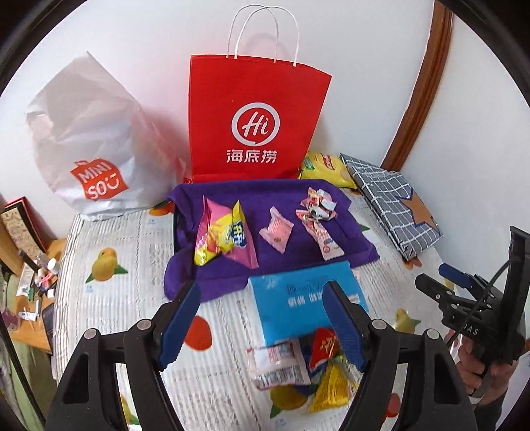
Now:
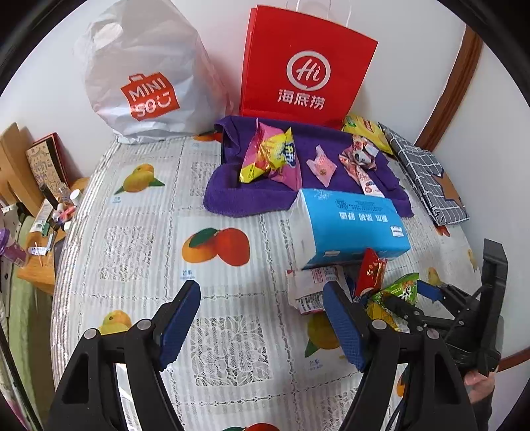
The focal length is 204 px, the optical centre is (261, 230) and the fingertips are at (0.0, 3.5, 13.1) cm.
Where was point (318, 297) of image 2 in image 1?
[275, 373]
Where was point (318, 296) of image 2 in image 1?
[275, 373]
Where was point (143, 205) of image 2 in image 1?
[113, 294]
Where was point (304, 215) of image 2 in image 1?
[254, 306]
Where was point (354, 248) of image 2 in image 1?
[304, 331]
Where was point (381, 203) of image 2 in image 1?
[336, 272]
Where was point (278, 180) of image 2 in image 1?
[231, 258]
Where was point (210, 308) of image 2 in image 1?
[186, 388]
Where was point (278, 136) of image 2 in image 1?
[224, 218]
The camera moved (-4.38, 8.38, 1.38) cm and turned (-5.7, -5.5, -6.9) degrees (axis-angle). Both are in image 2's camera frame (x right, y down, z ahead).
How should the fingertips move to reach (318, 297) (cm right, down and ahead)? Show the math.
Match in image 1: (275, 373)
Lens distortion: too large to triangulate
Estimated depth ≈ 20.6 cm
Right of the camera ≈ 6.2 cm
Down from the camera ≈ 7.2 cm
From the fingertips = (right, down, depth) − fingertips = (6.2, 7.2, 20.6) − (0.0, 3.5, 13.1) = (6.2, 3.7, 7.5) cm
Between the fingers? no
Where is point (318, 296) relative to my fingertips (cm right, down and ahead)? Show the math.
Match in image 1: (275, 373)
Lens distortion: too large to triangulate
Estimated depth ≈ 20.6 cm
Right of the camera ≈ 6.2 cm
Down from the camera ≈ 7.2 cm
From the fingertips = (right, down, depth) − fingertips = (6.2, 7.2, 20.6) − (0.0, 3.5, 13.1) = (6.2, 3.7, 7.5) cm
Between the fingers? no
